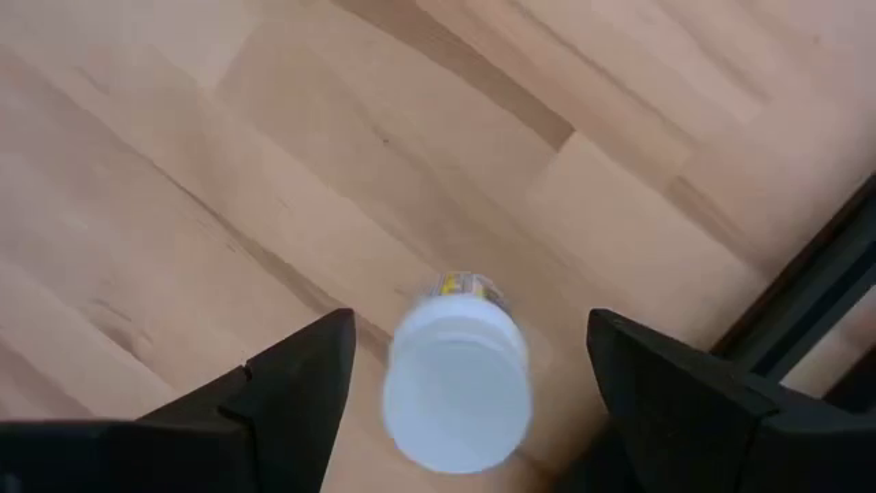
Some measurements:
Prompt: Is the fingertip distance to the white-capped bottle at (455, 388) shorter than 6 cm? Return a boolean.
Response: true

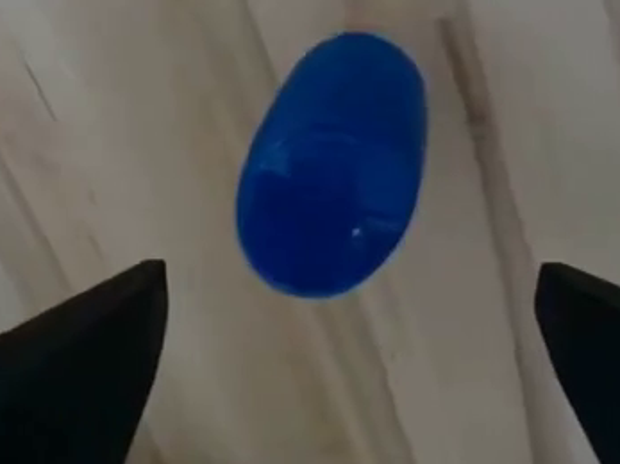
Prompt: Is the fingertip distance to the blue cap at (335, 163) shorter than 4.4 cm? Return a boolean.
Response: true

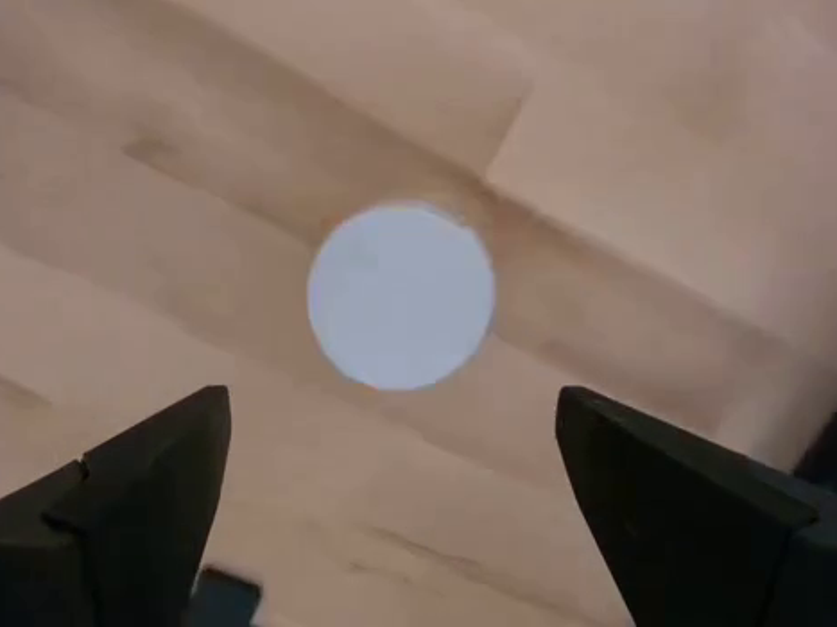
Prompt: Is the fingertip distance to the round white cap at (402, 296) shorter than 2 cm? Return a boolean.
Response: false

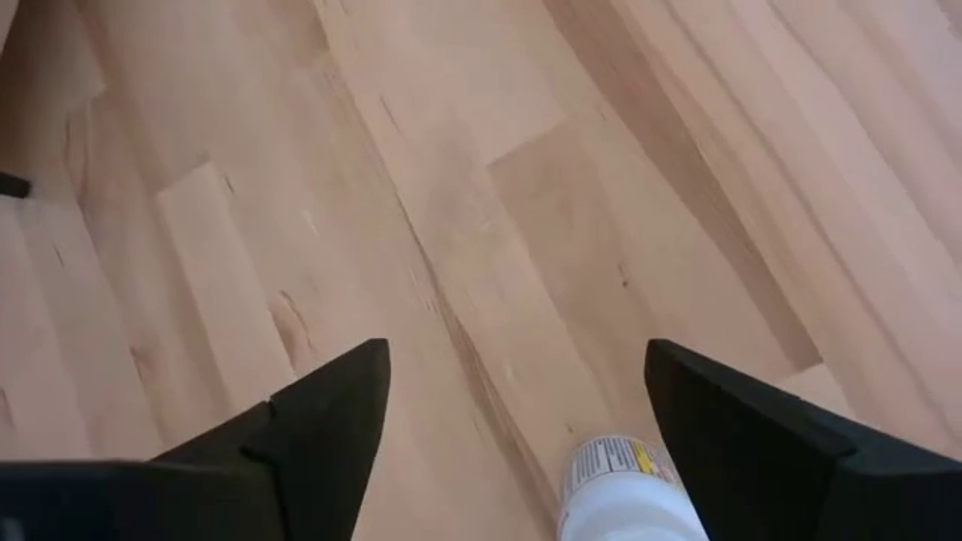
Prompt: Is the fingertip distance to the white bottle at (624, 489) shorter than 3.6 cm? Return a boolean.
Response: false

